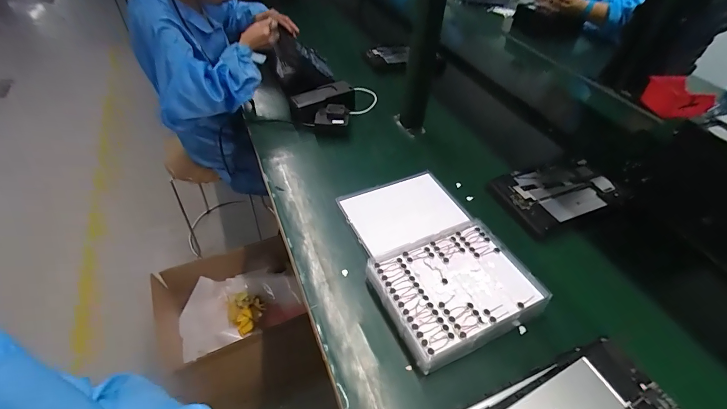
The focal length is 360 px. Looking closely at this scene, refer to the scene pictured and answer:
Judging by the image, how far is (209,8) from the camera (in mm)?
937

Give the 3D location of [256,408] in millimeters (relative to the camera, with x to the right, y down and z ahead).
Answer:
(-281, 535, 936)

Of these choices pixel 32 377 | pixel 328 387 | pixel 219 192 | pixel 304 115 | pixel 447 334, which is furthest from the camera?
pixel 219 192

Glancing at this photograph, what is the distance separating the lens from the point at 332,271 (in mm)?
575

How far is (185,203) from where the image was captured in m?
1.650

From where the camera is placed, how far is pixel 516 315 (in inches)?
19.08

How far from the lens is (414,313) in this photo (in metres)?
0.484

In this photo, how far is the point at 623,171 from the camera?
0.765 m

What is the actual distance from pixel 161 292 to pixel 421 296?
82.5 centimetres

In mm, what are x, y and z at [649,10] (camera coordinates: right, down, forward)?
(741, -502, 923)

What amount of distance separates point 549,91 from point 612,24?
30.2cm

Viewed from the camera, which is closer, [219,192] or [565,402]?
[565,402]

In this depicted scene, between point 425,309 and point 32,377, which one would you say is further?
point 425,309

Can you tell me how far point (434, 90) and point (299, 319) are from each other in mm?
826

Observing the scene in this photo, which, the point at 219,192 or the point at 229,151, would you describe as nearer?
the point at 229,151

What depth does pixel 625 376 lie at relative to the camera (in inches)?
14.50

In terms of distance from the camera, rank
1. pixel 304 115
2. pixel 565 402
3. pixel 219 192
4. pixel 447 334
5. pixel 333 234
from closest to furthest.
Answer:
1. pixel 565 402
2. pixel 447 334
3. pixel 333 234
4. pixel 304 115
5. pixel 219 192

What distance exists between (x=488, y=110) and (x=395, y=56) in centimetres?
42.8

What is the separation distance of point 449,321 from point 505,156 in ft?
3.862

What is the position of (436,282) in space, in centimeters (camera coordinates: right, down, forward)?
(10.6, 11.3, 52.0)

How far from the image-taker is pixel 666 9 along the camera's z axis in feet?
2.885

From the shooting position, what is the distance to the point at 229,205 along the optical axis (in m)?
1.647

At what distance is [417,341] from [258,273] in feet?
2.384
